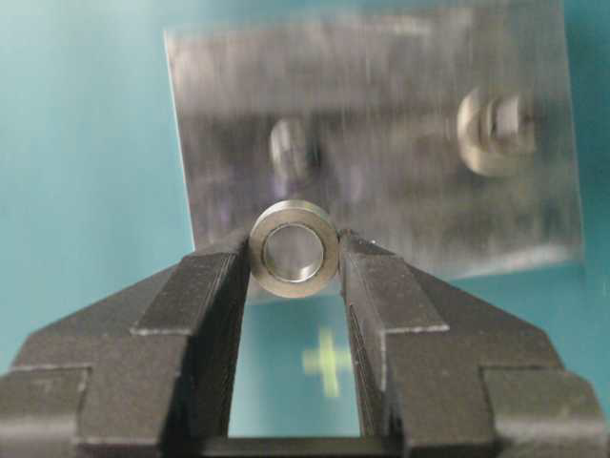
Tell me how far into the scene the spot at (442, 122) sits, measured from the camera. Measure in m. 0.233 meters
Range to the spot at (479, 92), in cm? 23.2 centimeters
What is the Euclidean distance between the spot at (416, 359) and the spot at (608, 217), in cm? 21.1 centimeters
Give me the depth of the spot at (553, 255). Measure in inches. 9.3 inches
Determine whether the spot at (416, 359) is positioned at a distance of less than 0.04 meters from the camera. no
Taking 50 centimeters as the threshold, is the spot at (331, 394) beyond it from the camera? no
